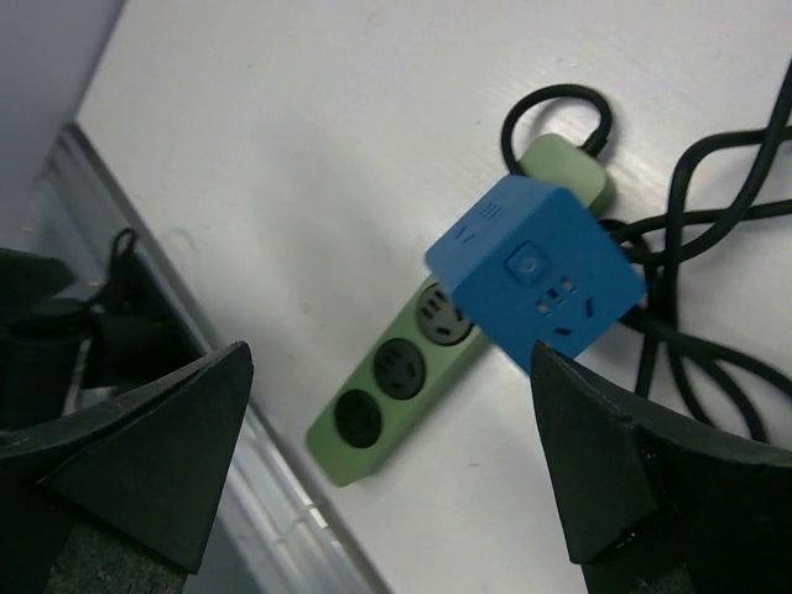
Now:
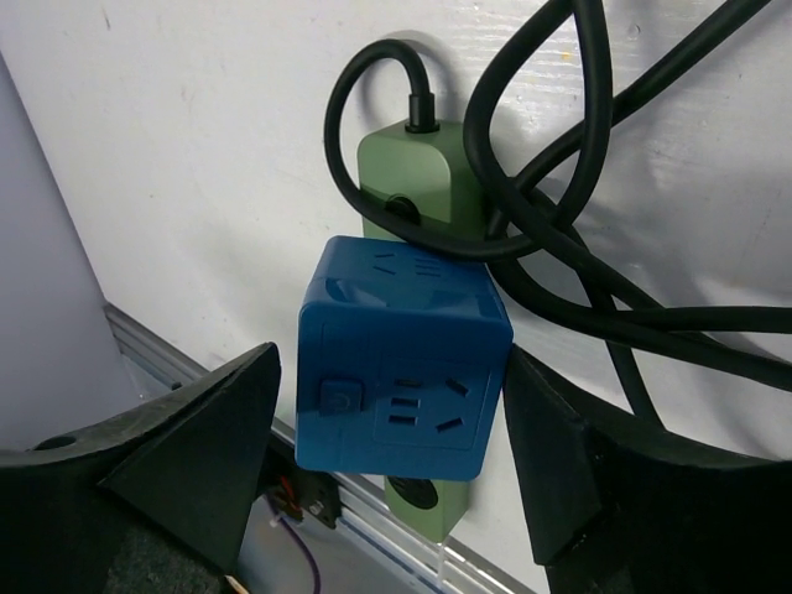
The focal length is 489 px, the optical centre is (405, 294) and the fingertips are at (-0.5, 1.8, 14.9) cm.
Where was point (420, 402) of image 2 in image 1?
[562, 303]
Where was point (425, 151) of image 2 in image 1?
[591, 166]
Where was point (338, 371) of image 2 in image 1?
[539, 244]
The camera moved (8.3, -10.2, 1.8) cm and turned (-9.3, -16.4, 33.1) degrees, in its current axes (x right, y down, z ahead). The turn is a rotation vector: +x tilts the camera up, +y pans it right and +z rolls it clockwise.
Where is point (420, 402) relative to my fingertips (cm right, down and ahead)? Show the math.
In image 1: (562, 303)
Lens distortion: small
Without the rotation = (562, 303) rotated by (9.3, 16.4, -33.1) degrees = (686, 75)
Parallax in y = 75 - 402 = -327 px
Pixels from centre = 75 - 294 = -219 px
Depth = (focal length * move down - pixels from centre * move ahead) / parallax = (489 * (-10.2) - (-219) * 1.8) / (-327) = (-4987.8 - (-394.2)) / (-327) = -4593.6 / (-327) = 14.0 cm
Right of the camera = (x - centre x) * depth / focal length = (420 - 405) * 14.0 / 489 = 0.4 cm
Down from the camera = (y - centre y) * depth / focal length = (402 - 294) * 14.0 / 489 = 3.1 cm
From the fingertips = (right, down, depth) - fingertips = (0.4, 3.1, 14.0) - (-0.5, 1.8, 14.9) = (0.9, 1.3, -0.9) cm
If I closed now, would that point be between the fingertips? yes
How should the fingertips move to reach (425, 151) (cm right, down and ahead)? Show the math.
In image 1: (591, 166)
Lens distortion: small
Without the rotation = (591, 166) rotated by (9.3, 16.4, -33.1) degrees = (633, -93)
Parallax in y = -93 - 151 = -244 px
Pixels from centre = -93 - 294 = -387 px
Depth = (focal length * move down - pixels from centre * move ahead) / parallax = (489 * (-10.2) - (-387) * 1.8) / (-244) = (-4987.8 - (-696.6)) / (-244) = -4291.2 / (-244) = 17.6 cm
Right of the camera = (x - centre x) * depth / focal length = (425 - 405) * 17.6 / 489 = 0.7 cm
Down from the camera = (y - centre y) * depth / focal length = (151 - 294) * 17.6 / 489 = -5.1 cm
From the fingertips = (right, down, depth) - fingertips = (0.7, -5.1, 17.6) - (-0.5, 1.8, 14.9) = (1.2, -6.9, 2.7) cm
If I closed now, would that point be between the fingertips? no
